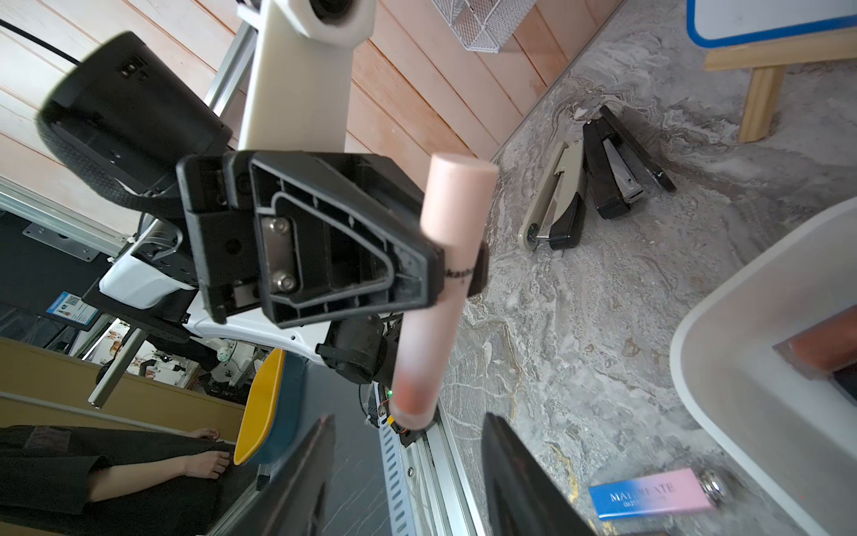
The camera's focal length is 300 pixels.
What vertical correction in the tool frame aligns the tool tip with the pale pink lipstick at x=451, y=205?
up 6.6 cm

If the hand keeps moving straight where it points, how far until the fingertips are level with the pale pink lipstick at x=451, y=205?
1.3 cm

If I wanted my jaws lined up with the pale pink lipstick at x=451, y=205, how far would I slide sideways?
right 1.0 cm

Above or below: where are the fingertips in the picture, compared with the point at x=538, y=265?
below

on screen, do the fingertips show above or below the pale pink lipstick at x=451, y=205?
below

